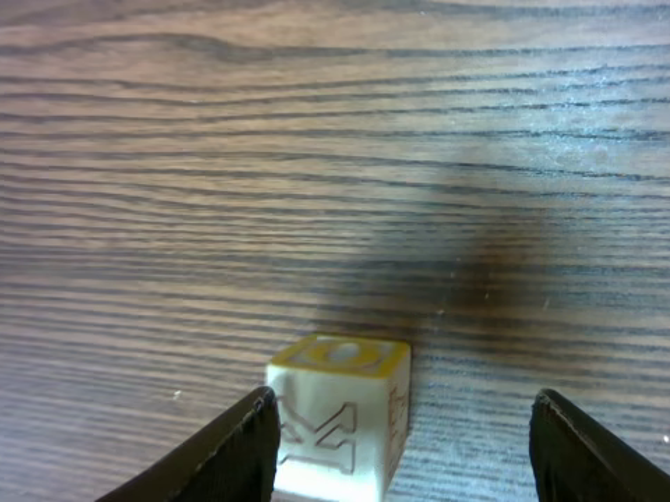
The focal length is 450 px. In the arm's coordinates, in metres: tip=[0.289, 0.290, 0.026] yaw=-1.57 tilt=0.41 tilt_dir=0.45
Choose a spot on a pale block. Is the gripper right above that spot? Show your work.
Pale block: pixel (339, 375)
Spot straight below the gripper: (417, 378)
Gap right in the image ≈ -0.015 m
Gap up in the image ≈ 0.006 m
Image right, in the arm's axes = (cos(yaw), sin(yaw)) = (cos(-1.57), sin(-1.57)) = (0.001, -1.000)
Image up, in the arm's axes = (-sin(yaw), cos(yaw)) = (1.000, 0.001)
Move = gap right × image right + gap up × image up = -0.015 × (0.001, -1.000) + 0.006 × (1.000, 0.001) = (0.006, 0.015) m
New position = tip + move = (0.289, 0.290) + (0.006, 0.015) = (0.295, 0.305) m
Distance to move = √(0.006² + 0.015²) = 0.016 m
Lined up (within 0.02 m)? 0.016 < 0.02, so yes
